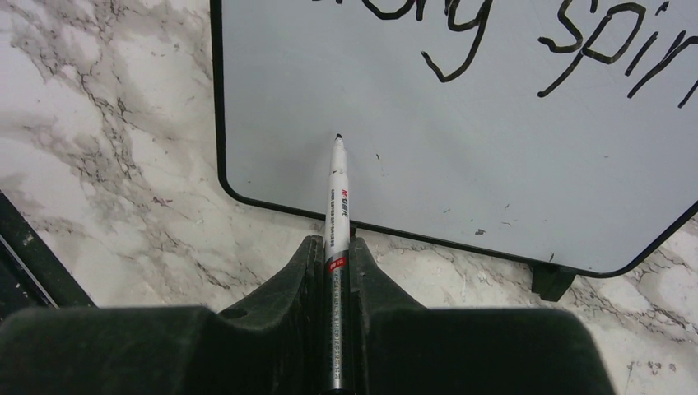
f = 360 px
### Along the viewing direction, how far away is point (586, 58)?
16.9 cm

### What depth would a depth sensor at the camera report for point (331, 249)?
12.3 cm

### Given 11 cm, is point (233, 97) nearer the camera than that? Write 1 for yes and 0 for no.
0

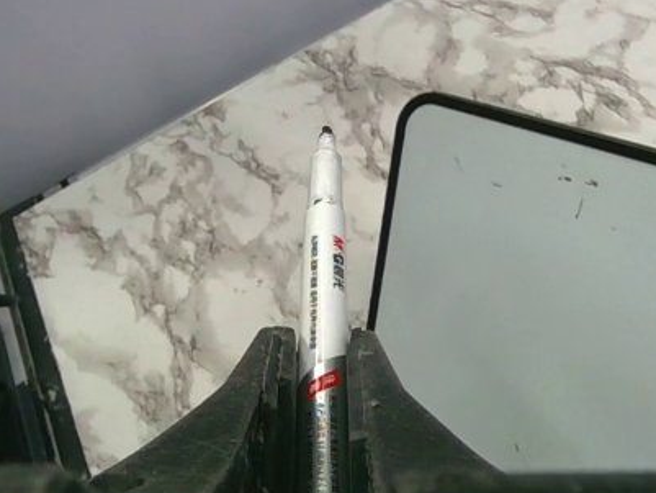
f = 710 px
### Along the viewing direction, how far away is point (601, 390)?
29.4 cm

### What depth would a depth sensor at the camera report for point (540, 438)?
32.0 cm

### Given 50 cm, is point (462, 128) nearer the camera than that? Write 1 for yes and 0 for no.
1

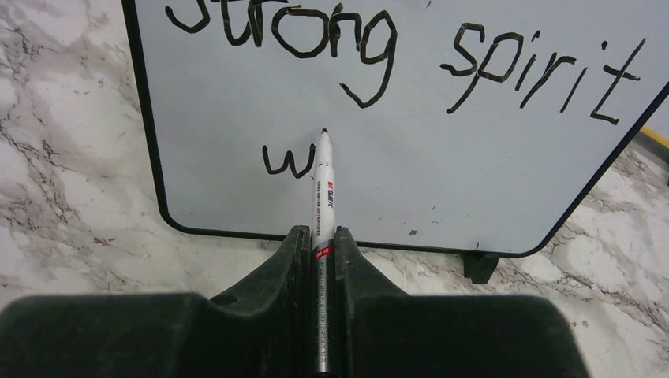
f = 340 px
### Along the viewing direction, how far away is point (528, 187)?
24.1 cm

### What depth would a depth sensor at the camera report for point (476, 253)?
28.3 cm

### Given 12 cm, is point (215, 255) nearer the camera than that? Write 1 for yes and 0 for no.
0

